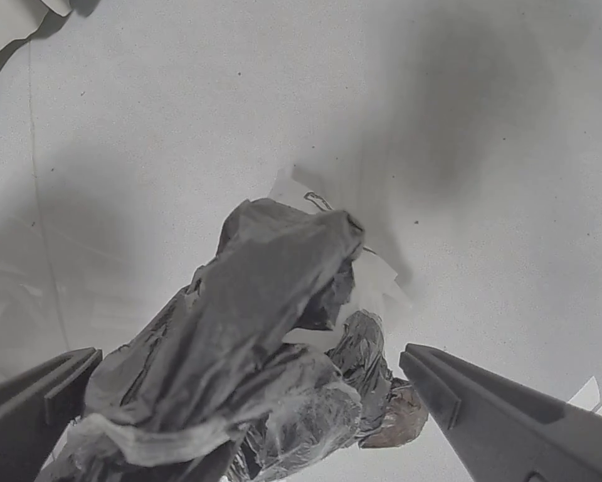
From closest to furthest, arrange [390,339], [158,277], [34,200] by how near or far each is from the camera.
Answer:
[390,339]
[158,277]
[34,200]

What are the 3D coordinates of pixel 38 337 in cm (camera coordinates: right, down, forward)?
(-21.8, 9.2, 21.9)

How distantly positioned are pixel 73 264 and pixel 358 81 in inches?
10.90

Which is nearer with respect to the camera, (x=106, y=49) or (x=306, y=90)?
(x=306, y=90)

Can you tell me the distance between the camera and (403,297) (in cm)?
19.5

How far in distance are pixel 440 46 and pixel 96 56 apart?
36.5cm

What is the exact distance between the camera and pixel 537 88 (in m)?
0.214

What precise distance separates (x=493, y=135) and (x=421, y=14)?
0.132 m

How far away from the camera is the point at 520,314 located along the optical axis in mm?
182

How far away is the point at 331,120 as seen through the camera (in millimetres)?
230

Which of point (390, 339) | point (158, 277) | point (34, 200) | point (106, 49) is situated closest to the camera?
point (390, 339)

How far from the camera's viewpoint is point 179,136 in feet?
0.802

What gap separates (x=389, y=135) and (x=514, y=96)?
0.109m

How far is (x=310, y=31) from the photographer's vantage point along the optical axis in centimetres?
25.4

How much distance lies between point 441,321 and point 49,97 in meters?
0.444

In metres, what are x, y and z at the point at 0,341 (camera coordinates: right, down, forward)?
(-0.275, 0.108, 0.223)

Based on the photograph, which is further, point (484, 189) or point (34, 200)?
point (34, 200)

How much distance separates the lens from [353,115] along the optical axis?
0.749ft

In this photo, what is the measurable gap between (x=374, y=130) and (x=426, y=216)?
2.79 inches

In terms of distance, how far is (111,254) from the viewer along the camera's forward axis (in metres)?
0.228

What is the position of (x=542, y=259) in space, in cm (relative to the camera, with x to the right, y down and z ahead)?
(15.4, 1.6, 18.7)

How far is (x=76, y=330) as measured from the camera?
21.7 cm

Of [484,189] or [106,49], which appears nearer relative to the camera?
[484,189]
